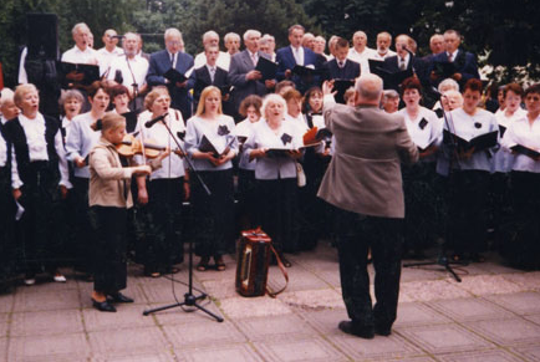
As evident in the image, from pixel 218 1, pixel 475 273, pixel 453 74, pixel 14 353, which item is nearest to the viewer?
pixel 14 353

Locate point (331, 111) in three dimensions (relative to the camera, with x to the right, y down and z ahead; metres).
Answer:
(0.54, -0.62, 5.66)

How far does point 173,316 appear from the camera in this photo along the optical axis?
595 centimetres

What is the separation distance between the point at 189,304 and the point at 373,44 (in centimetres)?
1774

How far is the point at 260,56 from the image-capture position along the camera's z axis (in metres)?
9.54

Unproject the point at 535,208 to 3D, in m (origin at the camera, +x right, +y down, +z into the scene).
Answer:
(3.18, 0.32, 7.83)

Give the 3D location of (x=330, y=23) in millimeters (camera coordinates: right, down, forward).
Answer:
(2056, -5415, 21651)

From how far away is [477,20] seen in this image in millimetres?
9897

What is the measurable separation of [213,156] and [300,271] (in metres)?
1.74

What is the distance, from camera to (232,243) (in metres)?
8.11

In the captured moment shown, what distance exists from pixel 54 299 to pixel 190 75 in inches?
166

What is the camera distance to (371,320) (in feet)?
18.2

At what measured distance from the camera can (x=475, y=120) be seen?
787cm

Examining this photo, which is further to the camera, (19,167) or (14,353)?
(19,167)

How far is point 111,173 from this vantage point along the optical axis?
565 centimetres

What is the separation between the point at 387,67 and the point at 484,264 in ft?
10.0

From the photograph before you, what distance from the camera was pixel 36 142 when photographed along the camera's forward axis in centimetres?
664

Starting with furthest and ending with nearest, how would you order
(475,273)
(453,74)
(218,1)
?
(218,1) → (453,74) → (475,273)

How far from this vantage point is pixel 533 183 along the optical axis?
7815 mm

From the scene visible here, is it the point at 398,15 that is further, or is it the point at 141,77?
the point at 398,15

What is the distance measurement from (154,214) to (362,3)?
15604mm

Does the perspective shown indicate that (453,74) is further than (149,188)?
Yes

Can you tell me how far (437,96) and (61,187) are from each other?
4806 mm
